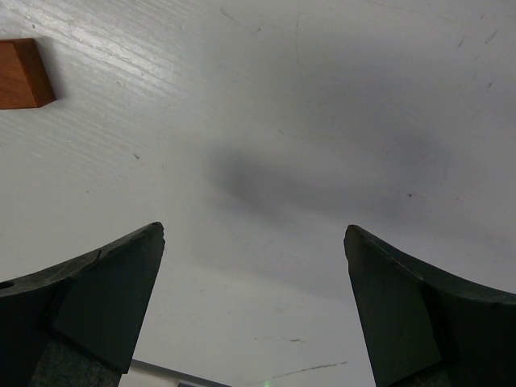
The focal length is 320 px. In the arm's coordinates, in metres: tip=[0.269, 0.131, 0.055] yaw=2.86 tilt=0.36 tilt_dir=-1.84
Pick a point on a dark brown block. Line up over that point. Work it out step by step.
Dark brown block: at (26, 88)
Going straight down, the gripper lands at: (256, 184)
Offset right in the picture ≈ -0.108 m
Offset up in the picture ≈ 0.059 m
Picture right, in the arm's axes = (cos(yaw), sin(yaw)) = (cos(2.86), sin(2.86)) = (-0.961, 0.278)
Picture up, in the arm's axes = (-sin(yaw), cos(yaw)) = (-0.278, -0.961)
Move = offset right × picture right + offset up × picture up = -0.108 × (-0.961, 0.278) + 0.059 × (-0.278, -0.961) = (0.087, -0.087) m
New position = tip + move = (0.269, 0.131) + (0.087, -0.087) = (0.356, 0.044) m
Distance to move = √(0.087² + (-0.087)²) = 0.123 m
Lined up before moving (within 0.02 m)? 0.123 ≥ 0.02, so no
